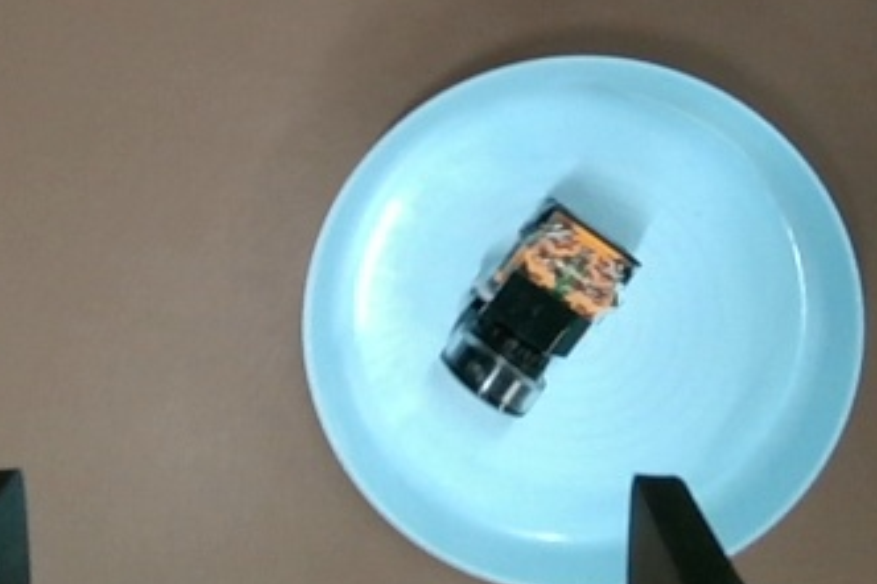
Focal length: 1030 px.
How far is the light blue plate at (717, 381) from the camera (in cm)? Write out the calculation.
True size ≈ 18.6 cm
Edges: (305, 326), (862, 326)
Apparent size = 862 - 305 = 557 px
Distance = focal length · true size / apparent size = 1030 · 18.6 / 557 = 34.4 cm
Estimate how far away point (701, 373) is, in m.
0.354
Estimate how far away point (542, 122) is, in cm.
34.5
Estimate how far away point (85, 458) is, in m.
0.380
